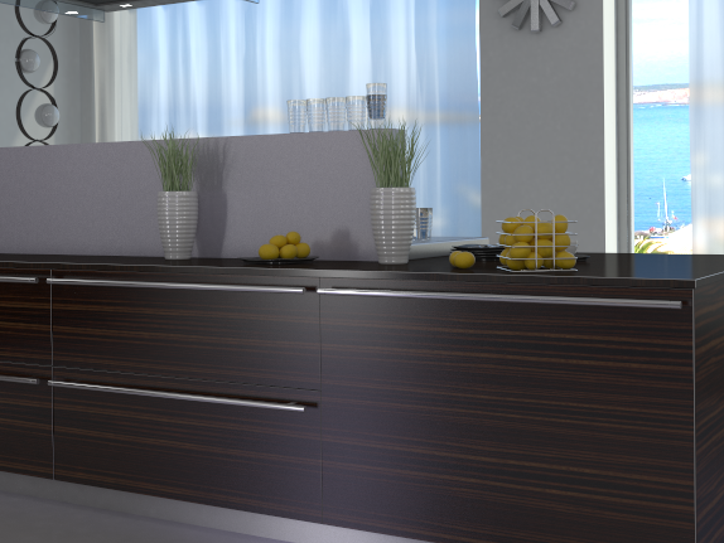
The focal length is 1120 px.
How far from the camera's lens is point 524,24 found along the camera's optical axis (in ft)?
21.3

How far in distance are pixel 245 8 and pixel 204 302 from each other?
437cm

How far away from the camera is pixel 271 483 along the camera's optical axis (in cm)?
347

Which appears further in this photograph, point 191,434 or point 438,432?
point 191,434

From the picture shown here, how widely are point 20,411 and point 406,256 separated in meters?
1.52

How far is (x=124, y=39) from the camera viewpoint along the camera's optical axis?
8.07 m

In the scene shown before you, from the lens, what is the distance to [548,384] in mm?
3015

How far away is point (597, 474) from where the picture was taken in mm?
2965

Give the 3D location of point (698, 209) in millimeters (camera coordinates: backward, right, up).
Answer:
(-6181, 1837, 341)

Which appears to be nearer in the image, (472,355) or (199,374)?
(472,355)

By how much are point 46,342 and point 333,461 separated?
1207mm

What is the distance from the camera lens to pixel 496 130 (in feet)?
21.7

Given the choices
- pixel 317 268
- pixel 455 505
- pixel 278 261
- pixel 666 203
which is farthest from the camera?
pixel 666 203

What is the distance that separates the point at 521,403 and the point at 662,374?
0.39 meters

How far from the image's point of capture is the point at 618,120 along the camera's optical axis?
21.3 ft

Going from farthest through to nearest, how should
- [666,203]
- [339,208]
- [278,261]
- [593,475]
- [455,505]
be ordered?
[666,203]
[339,208]
[278,261]
[455,505]
[593,475]

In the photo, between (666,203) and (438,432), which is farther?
(666,203)

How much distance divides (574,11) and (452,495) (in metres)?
3.91

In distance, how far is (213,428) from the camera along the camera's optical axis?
11.7 ft

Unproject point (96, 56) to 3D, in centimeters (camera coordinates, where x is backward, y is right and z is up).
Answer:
(-815, -197, 160)

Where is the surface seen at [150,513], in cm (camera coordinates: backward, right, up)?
(-379, -71, -81)

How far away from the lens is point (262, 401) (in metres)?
3.47

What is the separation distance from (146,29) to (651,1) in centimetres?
358
